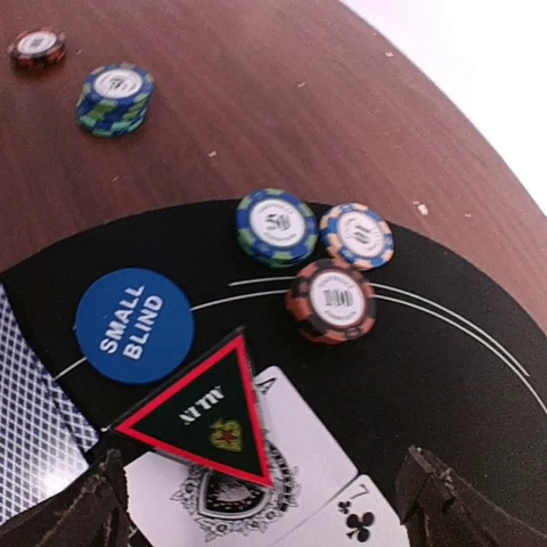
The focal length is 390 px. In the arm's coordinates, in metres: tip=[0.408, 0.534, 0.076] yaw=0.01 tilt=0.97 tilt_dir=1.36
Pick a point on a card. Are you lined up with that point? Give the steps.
Card: pixel (182, 506)
Where the gripper would land, going straight down: (232, 476)
Error right in the image ≈ -0.016 m
Error up in the image ≈ -0.013 m
Image right, in the arm's axes = (cos(yaw), sin(yaw)) = (cos(0.01), sin(0.01)) = (1.000, 0.010)
Image up, in the arm's axes = (-sin(yaw), cos(yaw)) = (-0.010, 1.000)
Move = error right × image right + error up × image up = -0.016 × (1.000, 0.010) + (-0.013) × (-0.010, 1.000) = (-0.016, -0.013) m
Target = tip + move = (0.408, 0.534) + (-0.016, -0.013) = (0.392, 0.521) m
Length of the move = √((-0.016)² + (-0.013)²) = 0.021 m
Lined up (within 0.02 m)? 0.021 ≥ 0.02, so no
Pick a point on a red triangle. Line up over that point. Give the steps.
Red triangle: pixel (236, 344)
Where the gripper would land, going straight down: (232, 476)
Error right in the image ≈ 0.001 m
Error up in the image ≈ 0.051 m
Image right, in the arm's axes = (cos(yaw), sin(yaw)) = (cos(0.01), sin(0.01)) = (1.000, 0.010)
Image up, in the arm's axes = (-sin(yaw), cos(yaw)) = (-0.010, 1.000)
Move = error right × image right + error up × image up = 0.001 × (1.000, 0.010) + 0.051 × (-0.010, 1.000) = (0.000, 0.051) m
Target = tip + move = (0.408, 0.534) + (0.000, 0.051) = (0.408, 0.585) m
Length of the move = √(0.000² + 0.051²) = 0.051 m
Lined up before the move (within 0.02 m)? 0.051 ≥ 0.02, so no
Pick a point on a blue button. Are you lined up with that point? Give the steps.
Blue button: pixel (135, 319)
Where the gripper would land, going straight down: (232, 476)
Error right in the image ≈ -0.040 m
Error up in the image ≈ 0.058 m
Image right, in the arm's axes = (cos(yaw), sin(yaw)) = (cos(0.01), sin(0.01)) = (1.000, 0.010)
Image up, in the arm's axes = (-sin(yaw), cos(yaw)) = (-0.010, 1.000)
Move = error right × image right + error up × image up = -0.040 × (1.000, 0.010) + 0.058 × (-0.010, 1.000) = (-0.041, 0.058) m
Target = tip + move = (0.408, 0.534) + (-0.041, 0.058) = (0.367, 0.592) m
Length of the move = √((-0.041)² + 0.058²) = 0.071 m
Lined up (within 0.02 m)? 0.071 ≥ 0.02, so no
